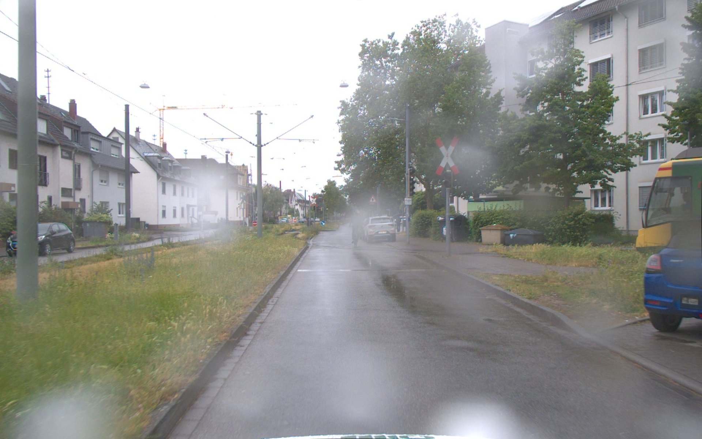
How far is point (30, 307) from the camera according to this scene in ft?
27.1

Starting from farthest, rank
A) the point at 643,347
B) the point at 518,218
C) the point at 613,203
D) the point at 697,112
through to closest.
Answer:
the point at 613,203
the point at 518,218
the point at 697,112
the point at 643,347

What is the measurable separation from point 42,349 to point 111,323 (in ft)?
3.61

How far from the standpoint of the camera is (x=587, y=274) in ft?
41.9

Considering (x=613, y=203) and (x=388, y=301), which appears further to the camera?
(x=613, y=203)

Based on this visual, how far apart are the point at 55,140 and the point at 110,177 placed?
446 inches

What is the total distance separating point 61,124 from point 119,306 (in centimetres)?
4477

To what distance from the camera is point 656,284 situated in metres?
7.37

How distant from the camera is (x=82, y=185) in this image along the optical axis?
49455 mm

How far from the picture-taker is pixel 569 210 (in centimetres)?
2667

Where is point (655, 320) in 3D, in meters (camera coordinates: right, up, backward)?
(3.99, -1.33, -7.88)

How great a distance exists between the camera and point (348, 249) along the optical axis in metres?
28.0

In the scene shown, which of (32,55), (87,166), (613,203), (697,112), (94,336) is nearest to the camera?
(94,336)

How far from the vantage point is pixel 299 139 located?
33.9m

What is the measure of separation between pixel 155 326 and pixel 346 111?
52.4 meters

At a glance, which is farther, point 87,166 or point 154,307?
point 87,166

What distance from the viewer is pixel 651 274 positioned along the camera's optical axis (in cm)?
740

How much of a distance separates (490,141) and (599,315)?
2853 centimetres

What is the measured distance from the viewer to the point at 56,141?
44.1 metres

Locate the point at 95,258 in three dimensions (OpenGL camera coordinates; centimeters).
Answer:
(-964, -148, -2179)

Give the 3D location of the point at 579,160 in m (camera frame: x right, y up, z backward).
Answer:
(10.76, 2.58, -28.53)

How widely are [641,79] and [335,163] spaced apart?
32.3 metres

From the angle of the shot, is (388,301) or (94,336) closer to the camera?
(94,336)
